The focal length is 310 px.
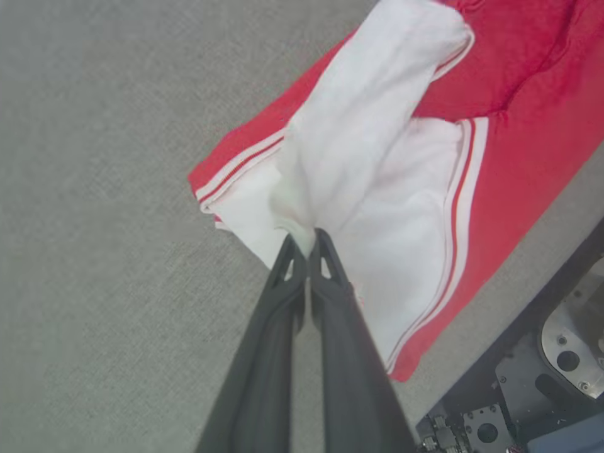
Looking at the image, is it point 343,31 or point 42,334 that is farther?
point 42,334

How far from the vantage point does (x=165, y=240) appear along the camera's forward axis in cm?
22.6

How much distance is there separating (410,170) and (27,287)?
300mm

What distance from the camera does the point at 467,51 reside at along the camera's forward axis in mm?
190

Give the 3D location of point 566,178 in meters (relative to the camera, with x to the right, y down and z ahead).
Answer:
(0.178, -0.032, 0.192)

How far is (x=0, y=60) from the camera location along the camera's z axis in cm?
27.2

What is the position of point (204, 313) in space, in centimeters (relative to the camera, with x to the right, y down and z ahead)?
(-6.7, 6.1, 22.2)

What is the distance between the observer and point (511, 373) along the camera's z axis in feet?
1.38

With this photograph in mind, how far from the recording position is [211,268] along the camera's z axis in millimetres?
221

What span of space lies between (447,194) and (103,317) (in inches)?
10.12

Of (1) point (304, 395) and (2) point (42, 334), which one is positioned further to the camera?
(2) point (42, 334)

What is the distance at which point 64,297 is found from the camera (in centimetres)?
24.0

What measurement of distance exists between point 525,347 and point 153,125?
1.718 ft

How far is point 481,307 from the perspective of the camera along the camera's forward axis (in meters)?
0.21

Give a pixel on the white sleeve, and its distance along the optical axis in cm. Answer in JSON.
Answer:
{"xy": [362, 138], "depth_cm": 16.8}

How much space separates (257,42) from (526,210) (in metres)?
0.22

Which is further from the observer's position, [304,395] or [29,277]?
[29,277]

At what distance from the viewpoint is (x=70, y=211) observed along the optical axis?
24.1 cm
